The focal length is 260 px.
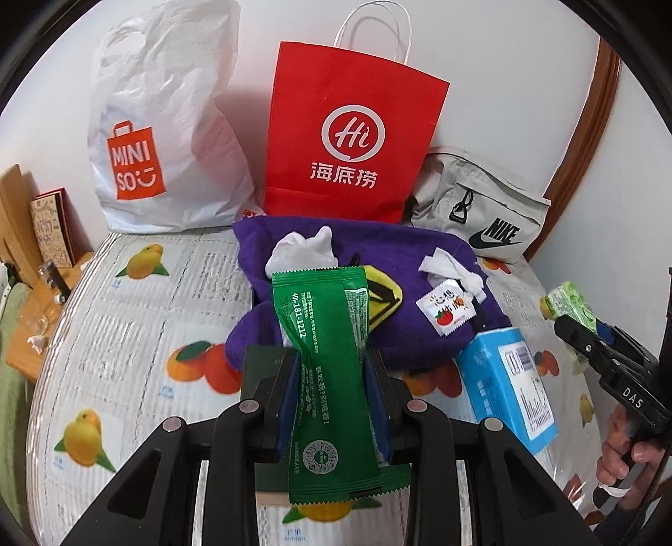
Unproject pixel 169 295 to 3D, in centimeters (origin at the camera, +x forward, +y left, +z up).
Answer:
(26.2, 19.2, -0.4)

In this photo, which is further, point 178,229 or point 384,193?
point 384,193

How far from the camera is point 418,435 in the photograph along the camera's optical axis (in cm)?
6.6

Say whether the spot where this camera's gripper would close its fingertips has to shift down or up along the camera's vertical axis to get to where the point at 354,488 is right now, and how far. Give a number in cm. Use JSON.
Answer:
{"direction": "down", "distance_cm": 5.0}

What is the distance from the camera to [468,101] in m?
0.35

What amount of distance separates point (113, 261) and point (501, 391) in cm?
51.0

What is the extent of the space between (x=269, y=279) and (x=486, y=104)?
20.95 inches

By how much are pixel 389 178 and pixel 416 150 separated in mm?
61

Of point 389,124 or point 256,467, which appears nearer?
point 256,467

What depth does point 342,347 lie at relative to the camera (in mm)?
125

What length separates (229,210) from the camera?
33.2cm

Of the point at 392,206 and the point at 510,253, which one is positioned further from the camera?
the point at 510,253

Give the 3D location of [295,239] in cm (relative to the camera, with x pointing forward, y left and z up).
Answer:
(26.9, 3.8, 5.6)

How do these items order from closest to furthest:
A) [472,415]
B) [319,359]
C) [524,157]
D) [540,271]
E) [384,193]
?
1. [319,359]
2. [472,415]
3. [384,193]
4. [524,157]
5. [540,271]

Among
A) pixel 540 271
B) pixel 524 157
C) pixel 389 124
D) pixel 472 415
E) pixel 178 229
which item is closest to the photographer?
pixel 472 415

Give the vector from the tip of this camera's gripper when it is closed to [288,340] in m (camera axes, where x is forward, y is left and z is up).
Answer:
(0.000, 0.022, 0.010)

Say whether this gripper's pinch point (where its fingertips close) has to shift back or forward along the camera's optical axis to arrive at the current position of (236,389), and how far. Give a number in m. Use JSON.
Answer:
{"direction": "forward", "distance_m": 0.087}

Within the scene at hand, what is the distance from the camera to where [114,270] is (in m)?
0.26

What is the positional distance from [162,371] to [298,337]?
7.04 inches

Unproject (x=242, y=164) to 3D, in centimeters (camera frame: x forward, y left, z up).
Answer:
(31.8, 12.6, 18.0)

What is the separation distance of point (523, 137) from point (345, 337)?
0.64 m

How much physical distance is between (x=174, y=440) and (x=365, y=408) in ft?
0.27

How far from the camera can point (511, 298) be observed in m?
0.41

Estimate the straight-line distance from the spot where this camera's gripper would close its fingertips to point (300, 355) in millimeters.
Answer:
19

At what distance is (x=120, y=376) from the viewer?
0.19 m

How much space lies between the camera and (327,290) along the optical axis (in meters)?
0.14

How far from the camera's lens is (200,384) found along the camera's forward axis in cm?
21.1
